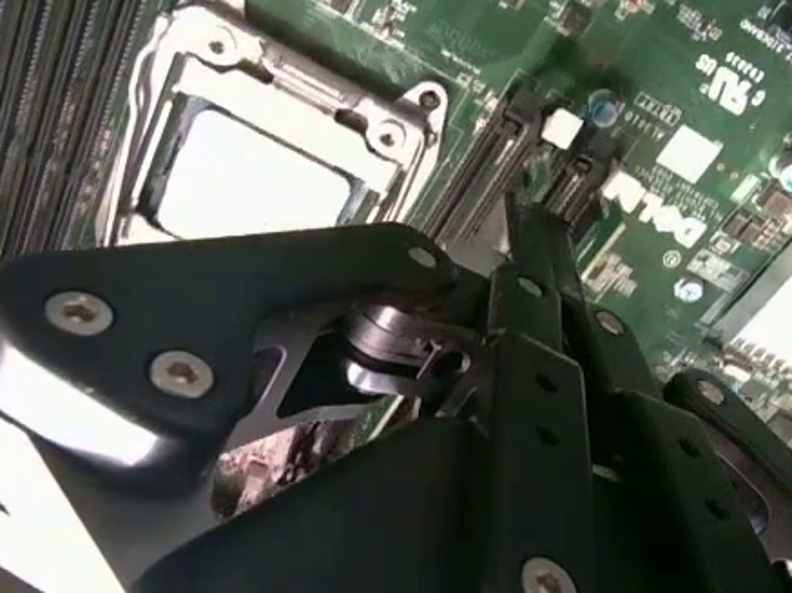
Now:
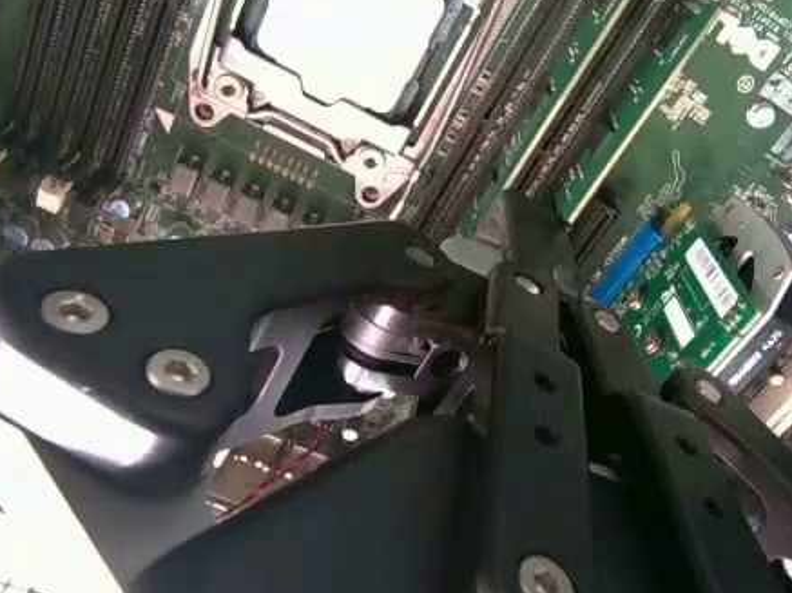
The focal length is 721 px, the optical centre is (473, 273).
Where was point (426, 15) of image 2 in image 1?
[331, 197]
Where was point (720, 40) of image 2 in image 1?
[643, 219]
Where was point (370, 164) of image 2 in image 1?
hidden
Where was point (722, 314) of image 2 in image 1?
hidden
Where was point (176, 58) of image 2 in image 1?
[82, 227]
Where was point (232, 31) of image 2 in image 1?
[135, 205]
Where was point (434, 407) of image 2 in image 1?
on the gripper
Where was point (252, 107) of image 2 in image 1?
hidden
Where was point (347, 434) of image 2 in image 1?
hidden
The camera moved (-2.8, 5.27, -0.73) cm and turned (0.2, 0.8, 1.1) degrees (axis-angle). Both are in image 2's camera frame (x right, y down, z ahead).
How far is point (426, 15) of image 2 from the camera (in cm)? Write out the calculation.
Match in image 1: (331, 197)
Lens distortion: small
Corrected for the turn = (331, 197) rotated by (-0.2, -0.8, -1.1) degrees = (319, 202)
Shift in y = 202 − 15 = 187 px
Pixels from centre = 202 − 273 = -71 px
Depth = (focal length × move down − pixels from centre × move ahead) ÷ shift = (721 × 5.27 − (-71) × (-0.73)) ÷ 187 = (3799.67 − 51.83) ÷ 187 = 3747.84 ÷ 187 = 20.0 cm
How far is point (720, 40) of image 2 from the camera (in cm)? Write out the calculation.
Match in image 1: (643, 219)
Lens distortion: small
Corrected for the turn = (643, 219) rotated by (-0.2, -0.8, -1.1) degrees = (631, 219)
Shift in y = 219 − 40 = 179 px
Pixels from centre = 219 − 273 = -54 px
Depth = (focal length × move down − pixels from centre × move ahead) ÷ shift = (721 × 5.27 − (-54) × (-0.73)) ÷ 179 = (3799.67 − 39.42) ÷ 179 = 3760.25 ÷ 179 = 21.0 cm
